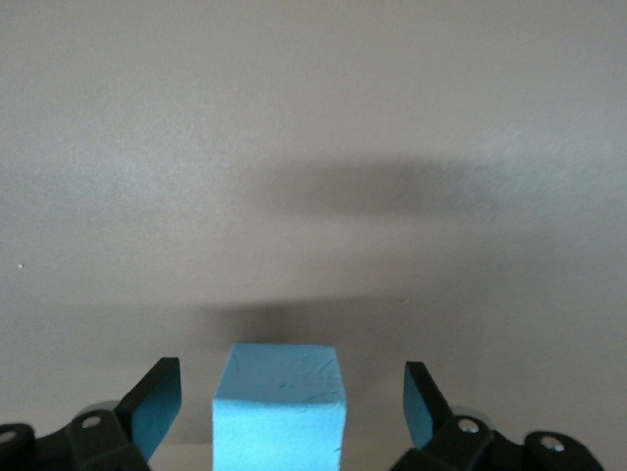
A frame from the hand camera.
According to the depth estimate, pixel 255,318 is two hundred fifteen millimetres from the camera.
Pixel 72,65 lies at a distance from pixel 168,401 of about one hundred seventy-three millimetres.
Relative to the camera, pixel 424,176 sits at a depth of two hundred eight millimetres.
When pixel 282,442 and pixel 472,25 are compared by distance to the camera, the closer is pixel 282,442.
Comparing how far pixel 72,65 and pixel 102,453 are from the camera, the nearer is pixel 102,453.
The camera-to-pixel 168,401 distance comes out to one hundred forty millimetres.
